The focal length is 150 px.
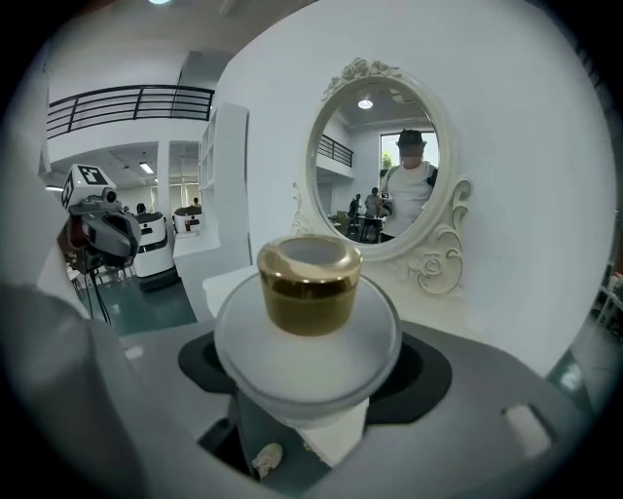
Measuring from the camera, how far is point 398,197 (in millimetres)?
389

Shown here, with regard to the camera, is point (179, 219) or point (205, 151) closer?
point (205, 151)

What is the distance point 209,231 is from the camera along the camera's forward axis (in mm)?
1547

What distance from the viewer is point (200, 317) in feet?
3.459

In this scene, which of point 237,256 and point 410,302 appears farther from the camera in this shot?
point 237,256

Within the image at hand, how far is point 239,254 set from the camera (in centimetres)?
123.8

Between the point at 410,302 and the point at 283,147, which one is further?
the point at 283,147

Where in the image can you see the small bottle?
(309, 331)

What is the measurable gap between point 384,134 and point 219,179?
3.726 ft

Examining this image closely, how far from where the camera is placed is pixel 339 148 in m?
0.491

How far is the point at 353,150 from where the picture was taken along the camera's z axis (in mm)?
454

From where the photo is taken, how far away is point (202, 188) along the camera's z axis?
53.84 inches

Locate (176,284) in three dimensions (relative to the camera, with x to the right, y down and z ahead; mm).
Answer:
(-2104, 581, 1766)

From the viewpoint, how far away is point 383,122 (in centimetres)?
35.7

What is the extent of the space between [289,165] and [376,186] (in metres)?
0.468

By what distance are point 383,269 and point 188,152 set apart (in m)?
4.302

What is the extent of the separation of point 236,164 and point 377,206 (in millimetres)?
1153

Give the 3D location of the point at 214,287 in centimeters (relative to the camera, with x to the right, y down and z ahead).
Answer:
(-42.7, 18.1, 56.2)
